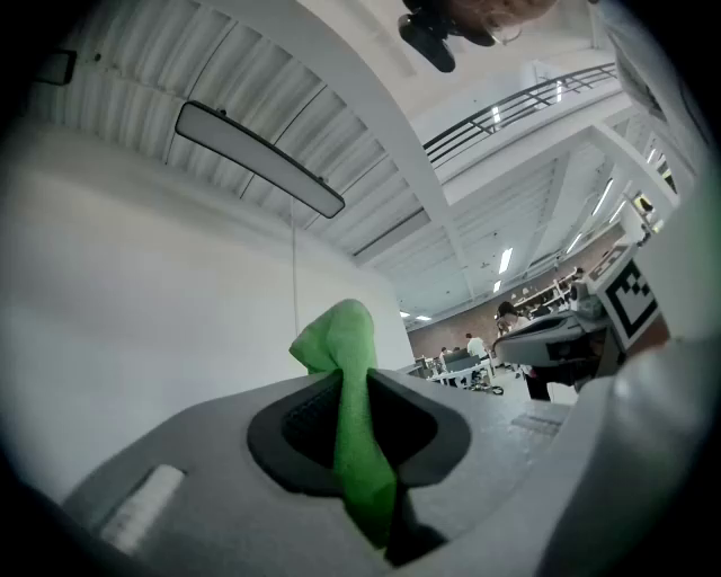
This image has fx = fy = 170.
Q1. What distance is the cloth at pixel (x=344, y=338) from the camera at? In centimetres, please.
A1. 12 centimetres

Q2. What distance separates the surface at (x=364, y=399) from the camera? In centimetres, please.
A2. 9 centimetres

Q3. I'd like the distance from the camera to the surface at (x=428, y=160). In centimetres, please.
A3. 114 centimetres

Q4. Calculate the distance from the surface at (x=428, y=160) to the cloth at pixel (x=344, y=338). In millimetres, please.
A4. 1582 millimetres

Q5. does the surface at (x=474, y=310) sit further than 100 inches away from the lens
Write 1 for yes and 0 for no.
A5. 1

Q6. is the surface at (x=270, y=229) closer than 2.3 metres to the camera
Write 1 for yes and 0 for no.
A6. 1

